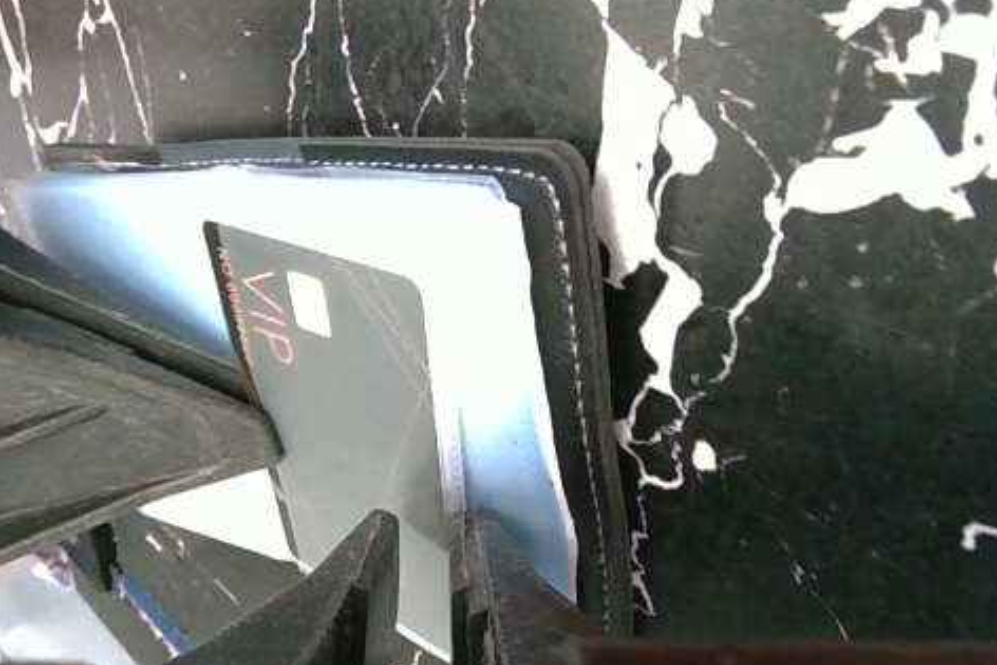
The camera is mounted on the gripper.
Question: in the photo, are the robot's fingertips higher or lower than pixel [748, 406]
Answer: In the photo, the robot's fingertips appear lower than pixel [748, 406].

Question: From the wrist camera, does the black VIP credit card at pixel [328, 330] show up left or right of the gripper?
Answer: My answer: left.

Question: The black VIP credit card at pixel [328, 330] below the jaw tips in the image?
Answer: No.

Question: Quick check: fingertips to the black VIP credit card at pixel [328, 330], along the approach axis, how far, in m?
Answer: 0.027 metres from the fingertips.

